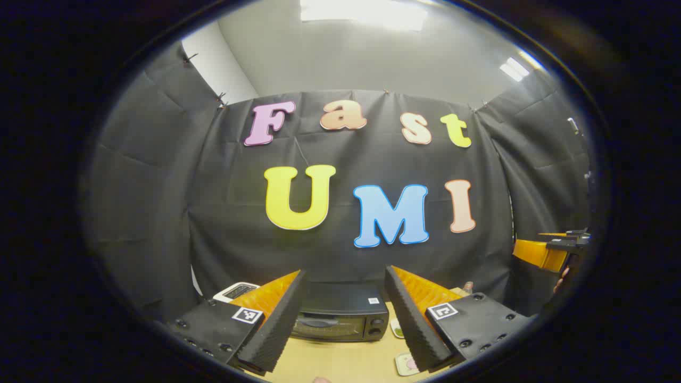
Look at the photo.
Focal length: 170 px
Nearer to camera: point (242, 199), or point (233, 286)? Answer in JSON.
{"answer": "point (233, 286)"}
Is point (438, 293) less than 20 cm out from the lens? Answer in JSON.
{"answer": true}
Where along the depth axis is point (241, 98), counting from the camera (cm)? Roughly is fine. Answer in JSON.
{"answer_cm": 163}
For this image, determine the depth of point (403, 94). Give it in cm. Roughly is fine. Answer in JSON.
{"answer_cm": 90}
